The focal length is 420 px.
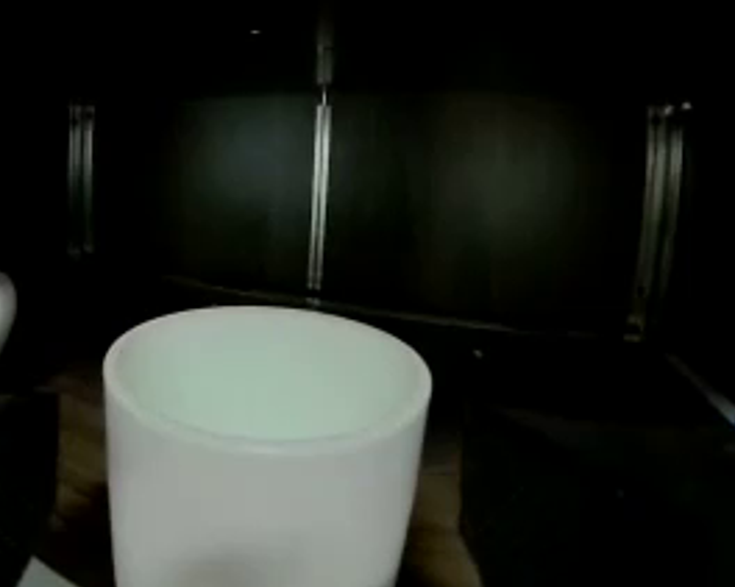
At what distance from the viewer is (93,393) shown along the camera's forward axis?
227 mm

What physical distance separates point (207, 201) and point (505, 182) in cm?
34.2

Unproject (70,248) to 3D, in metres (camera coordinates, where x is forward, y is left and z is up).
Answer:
(0.506, 0.423, 0.051)

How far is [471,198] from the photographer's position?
0.436m

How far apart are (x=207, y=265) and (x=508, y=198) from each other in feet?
1.171

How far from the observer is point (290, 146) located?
445 millimetres

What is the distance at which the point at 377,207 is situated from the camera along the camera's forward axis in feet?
1.479

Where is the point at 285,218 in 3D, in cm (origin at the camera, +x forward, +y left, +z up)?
(46.8, 9.2, 8.5)

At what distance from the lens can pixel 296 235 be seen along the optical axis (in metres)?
0.470

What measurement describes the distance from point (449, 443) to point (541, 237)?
0.270 m

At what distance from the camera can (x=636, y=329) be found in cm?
44.3

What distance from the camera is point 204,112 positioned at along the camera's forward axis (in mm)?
448

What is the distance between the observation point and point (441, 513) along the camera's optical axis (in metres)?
0.189

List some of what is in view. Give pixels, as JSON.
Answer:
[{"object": "white cup", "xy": [268, 485]}]
